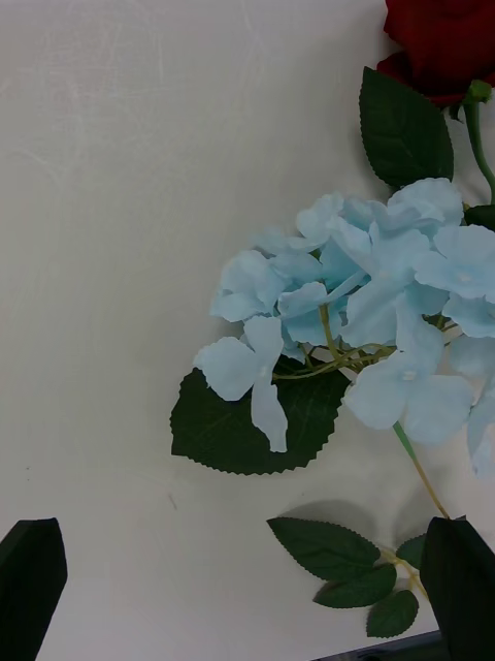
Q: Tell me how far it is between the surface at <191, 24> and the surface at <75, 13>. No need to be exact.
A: About 61 millimeters.
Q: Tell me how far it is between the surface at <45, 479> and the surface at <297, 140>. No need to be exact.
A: About 251 millimeters.
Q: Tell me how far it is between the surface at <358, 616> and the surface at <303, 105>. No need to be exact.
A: About 343 millimeters.
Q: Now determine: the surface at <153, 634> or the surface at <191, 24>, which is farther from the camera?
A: The surface at <153, 634>.
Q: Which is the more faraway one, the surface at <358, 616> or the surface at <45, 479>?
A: The surface at <358, 616>.
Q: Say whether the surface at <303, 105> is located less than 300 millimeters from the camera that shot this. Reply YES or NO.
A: YES.
